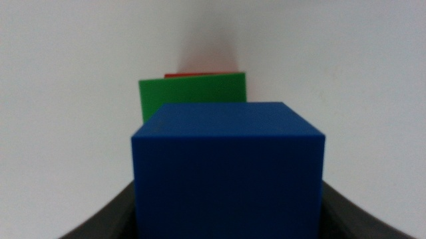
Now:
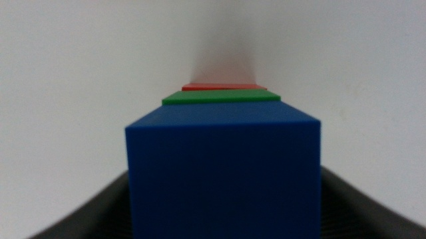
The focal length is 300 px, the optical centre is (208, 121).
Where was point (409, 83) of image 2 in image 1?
[385, 64]
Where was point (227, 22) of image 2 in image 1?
[208, 13]
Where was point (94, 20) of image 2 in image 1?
[83, 18]
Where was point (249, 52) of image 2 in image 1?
[230, 41]
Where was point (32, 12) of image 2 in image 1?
[27, 14]
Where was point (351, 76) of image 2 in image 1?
[329, 59]
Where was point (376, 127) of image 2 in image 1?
[355, 106]
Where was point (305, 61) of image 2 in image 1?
[283, 47]
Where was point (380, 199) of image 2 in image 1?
[363, 176]
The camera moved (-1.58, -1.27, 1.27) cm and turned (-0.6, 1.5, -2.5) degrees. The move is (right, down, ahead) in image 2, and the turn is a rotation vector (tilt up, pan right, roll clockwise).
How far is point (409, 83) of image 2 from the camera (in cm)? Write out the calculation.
In image 1: (385, 64)
Lens distortion: small
With the camera's turn undone = (385, 64) rotated by (0.6, -1.5, 2.5) degrees = (377, 69)
Shift in x = 377 - 409 = -32 px
Pixels from centre = 377 - 208 = 169 px
Depth = (focal length * move right - pixels from centre * move ahead) / shift = (300 * (-1.58) - 169 * 1.27) / (-32) = (-474 - 214.63) / (-32) = -688.63 / (-32) = 21.5 cm
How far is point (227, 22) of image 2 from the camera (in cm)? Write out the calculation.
In image 1: (208, 13)
Lens distortion: small
With the camera's turn undone = (208, 13) rotated by (0.6, -1.5, 2.5) degrees = (205, 9)
Shift in x = 205 - 227 = -22 px
Pixels from centre = 205 - 208 = -3 px
Depth = (focal length * move right - pixels from centre * move ahead) / shift = (300 * (-1.58) - (-3) * 1.27) / (-22) = (-474 - (-3.81)) / (-22) = -470.19 / (-22) = 21.4 cm
